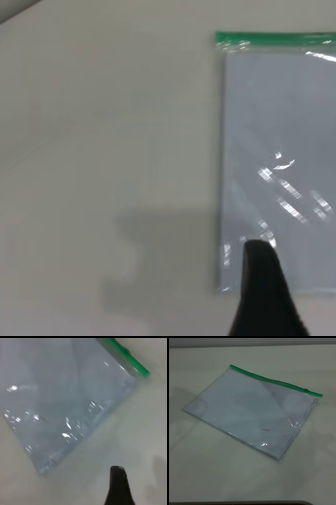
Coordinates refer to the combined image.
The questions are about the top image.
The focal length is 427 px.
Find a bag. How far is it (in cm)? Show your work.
Position in the image: (312, 160)
Edge pixels: (309, 33), (309, 292)
Apparent size = 292 - 33 = 259 px
Real size ≈ 23.7 cm
Depth = focal length · real size / apparent size = 427 · 23.7 / 259 = 39.1 cm
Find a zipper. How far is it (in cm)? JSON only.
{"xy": [305, 38], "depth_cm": 40.3}
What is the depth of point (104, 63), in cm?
41.4
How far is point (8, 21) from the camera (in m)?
0.426
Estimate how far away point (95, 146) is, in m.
0.400
